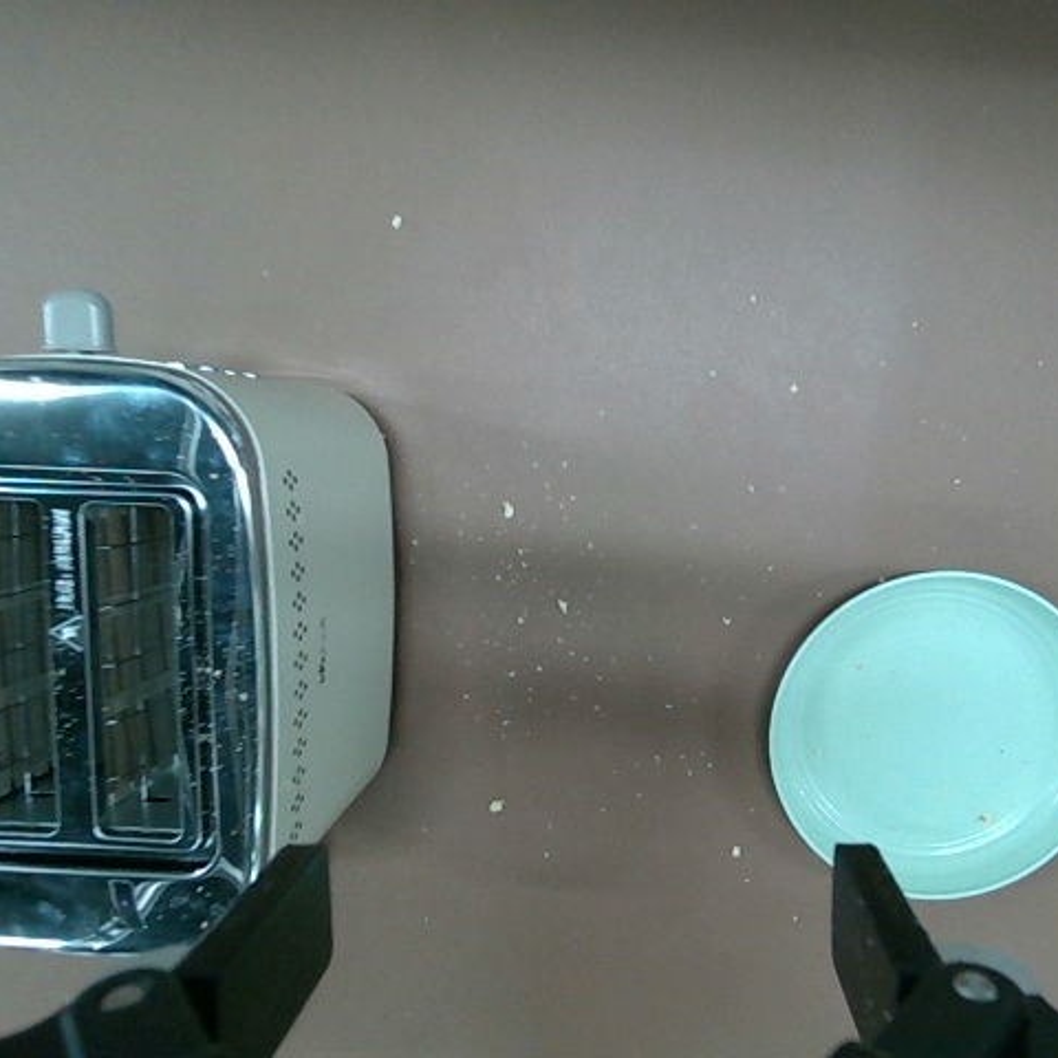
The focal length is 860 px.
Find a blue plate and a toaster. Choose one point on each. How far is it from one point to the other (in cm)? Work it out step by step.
Blue plate: at (942, 737), depth ≈ 51.1 cm
Toaster: at (80, 600), depth ≈ 33.5 cm
Difference in the image plane ≈ 41.4 cm
Depth difference = 51.1 − 33.5 = 17.6 cm
Straight-line distance = √(difference in the image plane² + depth difference²) = √(41.4² + 17.6²) = 45.0 cm
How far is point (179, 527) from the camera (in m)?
0.329
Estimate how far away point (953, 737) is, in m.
0.510
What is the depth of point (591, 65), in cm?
47.5
